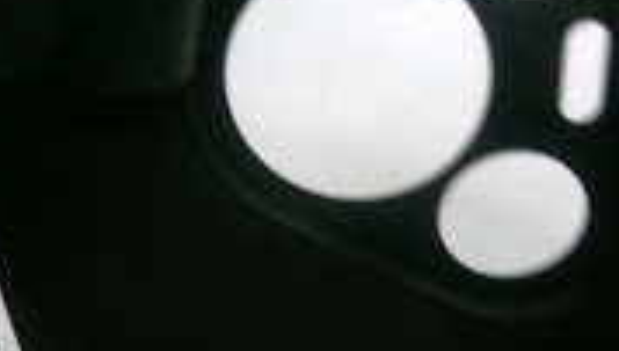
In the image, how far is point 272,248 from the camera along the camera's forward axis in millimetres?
71

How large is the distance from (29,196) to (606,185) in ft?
0.17

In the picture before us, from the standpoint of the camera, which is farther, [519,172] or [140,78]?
[519,172]

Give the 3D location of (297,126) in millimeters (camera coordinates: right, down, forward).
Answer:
(-5, -20, 323)

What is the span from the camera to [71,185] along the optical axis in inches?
2.66

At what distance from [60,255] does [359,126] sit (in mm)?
251

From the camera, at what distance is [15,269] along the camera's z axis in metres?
0.09

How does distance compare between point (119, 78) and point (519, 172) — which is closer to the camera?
point (119, 78)

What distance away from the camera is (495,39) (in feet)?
0.21

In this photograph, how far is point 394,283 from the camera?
0.07 m

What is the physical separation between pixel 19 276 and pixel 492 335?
2.12 inches

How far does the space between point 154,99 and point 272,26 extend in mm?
326

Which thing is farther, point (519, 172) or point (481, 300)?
point (519, 172)

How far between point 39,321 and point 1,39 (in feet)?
0.16

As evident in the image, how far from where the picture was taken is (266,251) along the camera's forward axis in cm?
7.1

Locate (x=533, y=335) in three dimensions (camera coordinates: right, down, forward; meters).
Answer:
(0.022, 0.016, 0.074)

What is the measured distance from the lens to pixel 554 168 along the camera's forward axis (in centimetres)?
28.6

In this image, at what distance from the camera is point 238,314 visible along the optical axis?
7.4 cm

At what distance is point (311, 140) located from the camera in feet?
1.03

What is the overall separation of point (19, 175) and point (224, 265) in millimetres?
20

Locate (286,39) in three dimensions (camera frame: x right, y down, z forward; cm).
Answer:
(-1.1, -6.6, 37.2)
